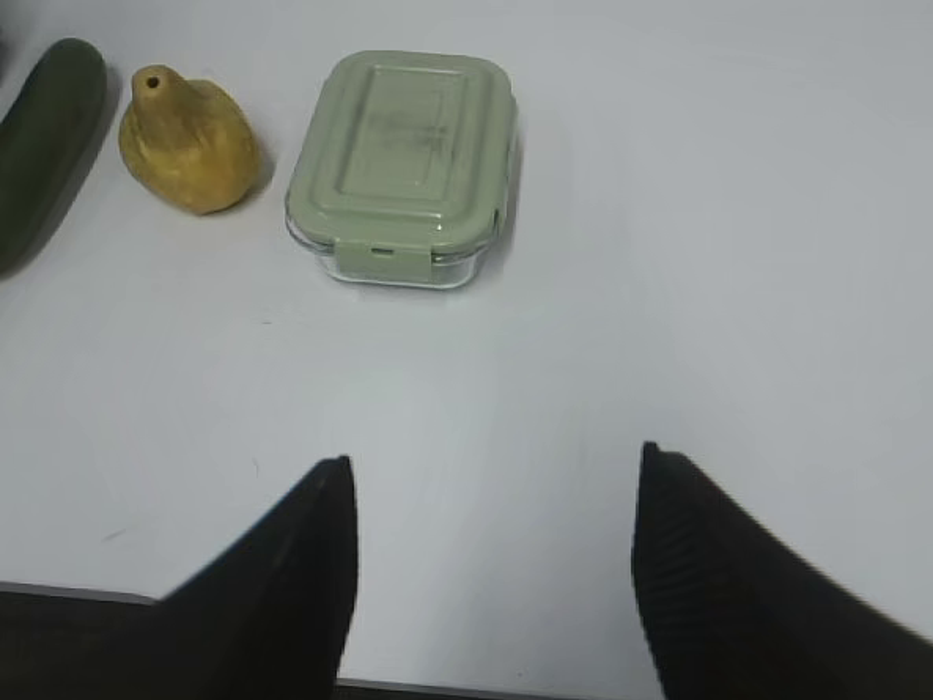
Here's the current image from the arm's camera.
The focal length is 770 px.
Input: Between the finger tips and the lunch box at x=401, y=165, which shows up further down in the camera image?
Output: In the camera image, the finger tips appear further down.
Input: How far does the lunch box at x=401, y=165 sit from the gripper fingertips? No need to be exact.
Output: About 287 mm straight-line.
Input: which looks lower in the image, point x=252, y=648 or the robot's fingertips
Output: Point x=252, y=648 is lower in the image.
